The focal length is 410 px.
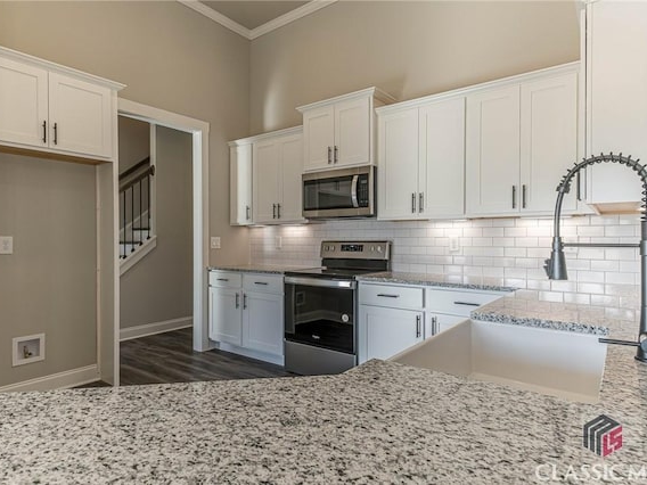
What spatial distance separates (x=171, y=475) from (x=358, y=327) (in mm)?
2860

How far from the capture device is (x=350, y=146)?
3.64 m

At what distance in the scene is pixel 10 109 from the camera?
2.63m

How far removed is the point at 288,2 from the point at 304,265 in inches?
111

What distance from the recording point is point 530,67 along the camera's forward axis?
3170mm

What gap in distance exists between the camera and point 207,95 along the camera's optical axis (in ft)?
14.6

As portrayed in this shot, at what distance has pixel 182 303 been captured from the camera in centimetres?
546

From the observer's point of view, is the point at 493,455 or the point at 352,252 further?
the point at 352,252

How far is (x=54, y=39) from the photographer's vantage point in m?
3.18

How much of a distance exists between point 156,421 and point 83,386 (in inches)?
128

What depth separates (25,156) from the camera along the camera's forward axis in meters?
2.99

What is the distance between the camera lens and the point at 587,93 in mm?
1748

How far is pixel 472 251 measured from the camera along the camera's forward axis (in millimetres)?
3367

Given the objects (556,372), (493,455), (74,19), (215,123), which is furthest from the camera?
(215,123)

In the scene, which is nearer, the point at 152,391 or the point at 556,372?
the point at 152,391

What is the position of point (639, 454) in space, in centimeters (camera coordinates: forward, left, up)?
(56, -43, -29)

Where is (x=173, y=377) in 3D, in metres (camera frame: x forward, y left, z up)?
(3.53, 1.32, -1.19)

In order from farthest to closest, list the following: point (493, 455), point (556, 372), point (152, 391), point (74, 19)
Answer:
point (74, 19), point (556, 372), point (152, 391), point (493, 455)

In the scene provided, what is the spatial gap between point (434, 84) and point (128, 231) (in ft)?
15.1

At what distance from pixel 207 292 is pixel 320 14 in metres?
3.25

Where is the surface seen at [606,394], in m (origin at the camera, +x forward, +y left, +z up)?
(0.80, -0.54, -0.29)

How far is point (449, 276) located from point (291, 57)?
3043 millimetres
